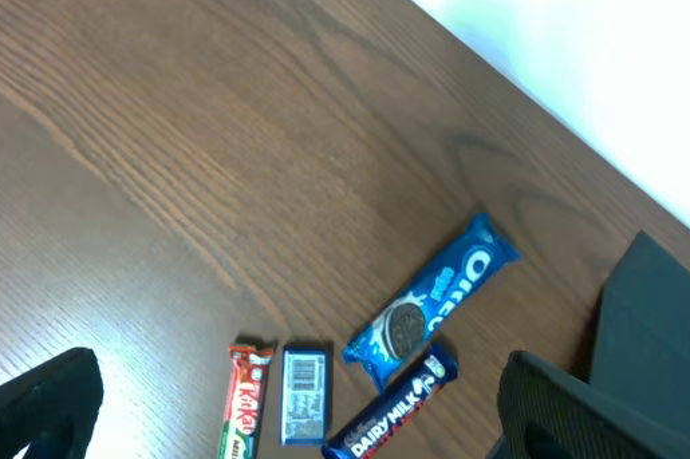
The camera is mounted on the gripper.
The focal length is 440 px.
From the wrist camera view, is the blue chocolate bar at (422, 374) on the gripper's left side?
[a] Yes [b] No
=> [b] No
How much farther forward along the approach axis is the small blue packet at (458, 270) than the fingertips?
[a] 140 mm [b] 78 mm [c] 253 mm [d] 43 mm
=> [c] 253 mm
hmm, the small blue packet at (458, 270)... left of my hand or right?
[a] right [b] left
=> [a] right
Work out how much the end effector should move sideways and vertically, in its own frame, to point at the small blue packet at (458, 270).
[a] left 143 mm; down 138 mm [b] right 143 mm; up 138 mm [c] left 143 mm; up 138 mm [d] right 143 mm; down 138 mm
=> [d] right 143 mm; down 138 mm
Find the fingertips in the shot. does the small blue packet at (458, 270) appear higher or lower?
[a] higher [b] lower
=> [a] higher
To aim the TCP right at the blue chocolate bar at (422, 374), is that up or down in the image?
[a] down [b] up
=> [a] down
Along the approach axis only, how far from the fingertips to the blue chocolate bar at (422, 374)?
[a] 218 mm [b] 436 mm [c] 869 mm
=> [a] 218 mm
